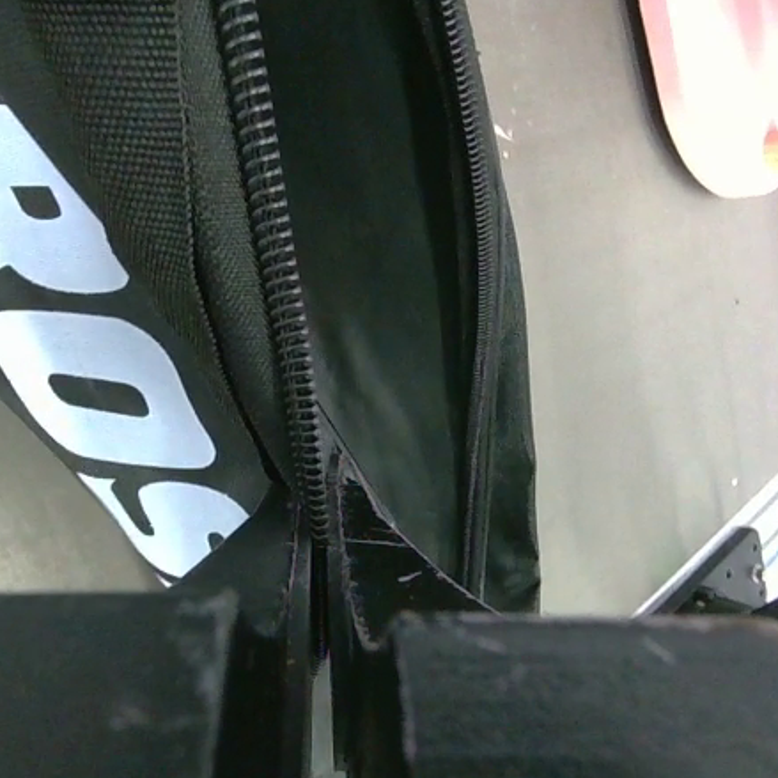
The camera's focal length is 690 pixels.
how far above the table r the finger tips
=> Around 4.9 in.
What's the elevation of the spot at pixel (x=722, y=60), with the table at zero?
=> Around 1.0 in.
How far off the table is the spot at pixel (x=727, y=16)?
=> Around 1.1 in.
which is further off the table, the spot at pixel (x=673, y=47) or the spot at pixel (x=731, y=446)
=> The spot at pixel (x=673, y=47).
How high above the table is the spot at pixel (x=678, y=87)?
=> Around 0.8 in.
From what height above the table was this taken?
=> Around 9.7 in.
